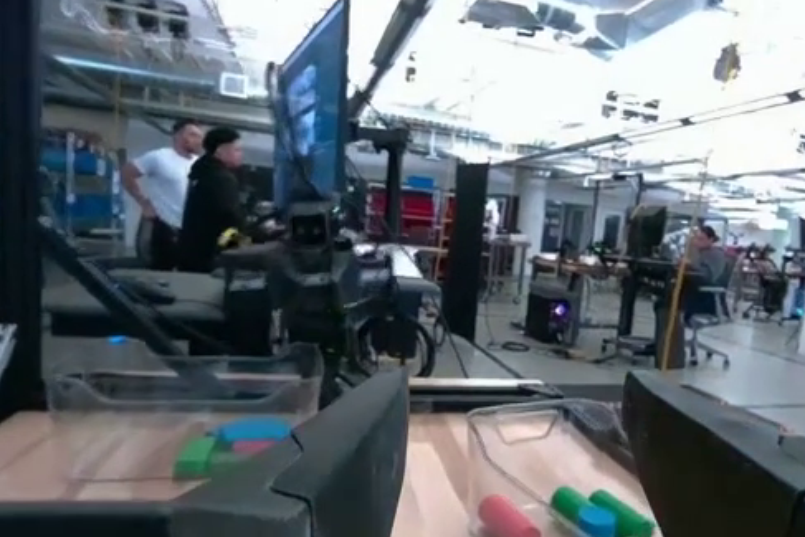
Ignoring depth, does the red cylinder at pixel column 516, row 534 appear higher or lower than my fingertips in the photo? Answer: lower
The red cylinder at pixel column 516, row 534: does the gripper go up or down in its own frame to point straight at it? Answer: down
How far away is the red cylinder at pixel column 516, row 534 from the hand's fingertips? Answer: 391 mm
